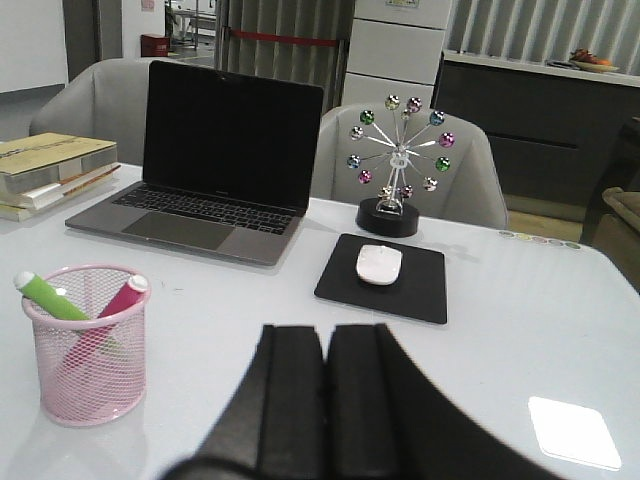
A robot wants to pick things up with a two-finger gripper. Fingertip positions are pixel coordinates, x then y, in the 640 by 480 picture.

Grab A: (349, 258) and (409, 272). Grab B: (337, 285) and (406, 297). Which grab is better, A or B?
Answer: A

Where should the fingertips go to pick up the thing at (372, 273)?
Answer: [[348, 266], [406, 277]]

